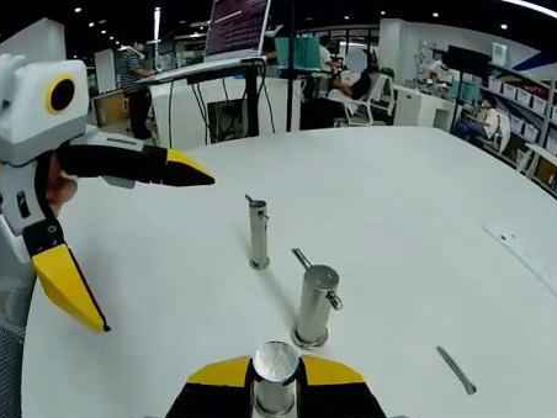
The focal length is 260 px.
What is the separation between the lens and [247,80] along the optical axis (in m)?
0.732

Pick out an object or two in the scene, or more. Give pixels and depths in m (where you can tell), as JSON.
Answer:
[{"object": "loose cotter pin", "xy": [456, 370], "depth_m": 0.135}, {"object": "white power strip", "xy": [540, 275]}]

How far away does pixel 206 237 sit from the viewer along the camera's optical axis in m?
0.264

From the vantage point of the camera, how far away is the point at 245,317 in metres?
0.183

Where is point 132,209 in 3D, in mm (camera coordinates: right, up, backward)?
(-196, 5, -313)

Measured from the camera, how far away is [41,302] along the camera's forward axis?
168 millimetres

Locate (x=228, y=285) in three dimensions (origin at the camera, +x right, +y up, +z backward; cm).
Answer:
(-4.2, -6.4, -20.9)

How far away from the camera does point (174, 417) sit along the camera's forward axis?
0.171 ft

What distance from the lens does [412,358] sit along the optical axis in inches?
5.90

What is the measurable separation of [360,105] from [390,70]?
186.8cm

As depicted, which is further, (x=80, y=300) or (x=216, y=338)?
(x=216, y=338)

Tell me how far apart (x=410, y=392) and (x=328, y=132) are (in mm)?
578

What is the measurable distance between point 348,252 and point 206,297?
14.1 cm

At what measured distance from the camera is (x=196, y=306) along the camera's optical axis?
189 mm

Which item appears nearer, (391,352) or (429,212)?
(391,352)

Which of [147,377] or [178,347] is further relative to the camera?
[178,347]

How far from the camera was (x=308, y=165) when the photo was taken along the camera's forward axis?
42.7 cm
